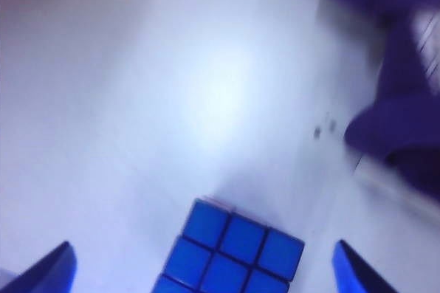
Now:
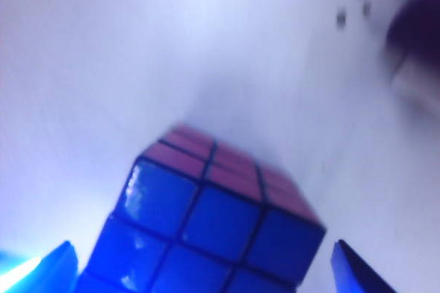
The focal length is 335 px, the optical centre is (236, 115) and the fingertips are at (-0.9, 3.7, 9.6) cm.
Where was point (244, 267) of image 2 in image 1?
[257, 268]
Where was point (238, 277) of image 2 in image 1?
[254, 275]
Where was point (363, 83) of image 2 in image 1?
[334, 172]
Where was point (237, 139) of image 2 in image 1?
[251, 206]
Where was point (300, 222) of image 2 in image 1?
[289, 239]
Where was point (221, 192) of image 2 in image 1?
[242, 220]
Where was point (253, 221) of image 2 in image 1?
[260, 238]
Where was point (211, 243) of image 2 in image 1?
[236, 251]
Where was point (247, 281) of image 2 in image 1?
[259, 277]
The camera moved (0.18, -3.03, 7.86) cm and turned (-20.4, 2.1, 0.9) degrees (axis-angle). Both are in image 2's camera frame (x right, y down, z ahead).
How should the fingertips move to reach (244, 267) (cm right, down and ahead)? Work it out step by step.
In image 1: (257, 268)
Lens distortion: small
With the camera's turn undone = (257, 268) rotated by (20.4, -2.1, -0.9) degrees = (245, 139)
Disparity in y = 139 - 267 = -128 px
Pixels from centre = 139 - 115 = 24 px
Depth = (focal length * move down - pixels from centre * move ahead) / disparity = (335 * (-3.03) - 24 * 7.86) / (-128) = (-1015.05 - 188.64) / (-128) = -1203.69 / (-128) = 9.4 cm
Right of the camera = (x - centre x) * depth / focal length = (244 - 236) * 9.4 / 335 = 0.2 cm
Down from the camera = (y - centre y) * depth / focal length = (267 - 115) * 9.4 / 335 = 4.3 cm
From the fingertips = (right, down, depth) - fingertips = (0.2, 4.3, 9.4) - (-0.9, 3.7, 9.6) = (1.1, 0.6, -0.2) cm
Would the fingertips close on that exact spot? yes
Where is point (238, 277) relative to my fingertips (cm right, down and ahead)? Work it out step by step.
In image 1: (254, 275)
Lens distortion: small
With the camera's turn undone = (254, 275) rotated by (20.4, -2.1, -0.9) degrees = (242, 145)
Disparity in y = 145 - 277 = -132 px
Pixels from centre = 145 - 115 = 30 px
Depth = (focal length * move down - pixels from centre * move ahead) / disparity = (335 * (-3.03) - 30 * 7.86) / (-132) = (-1015.05 - 235.8) / (-132) = -1250.85 / (-132) = 9.5 cm
Right of the camera = (x - centre x) * depth / focal length = (238 - 236) * 9.5 / 335 = 0.1 cm
Down from the camera = (y - centre y) * depth / focal length = (277 - 115) * 9.5 / 335 = 4.6 cm
From the fingertips = (right, down, depth) - fingertips = (0.1, 4.6, 9.5) - (-0.9, 3.7, 9.6) = (1.0, 0.9, -0.1) cm
Would the fingertips close on that exact spot? yes
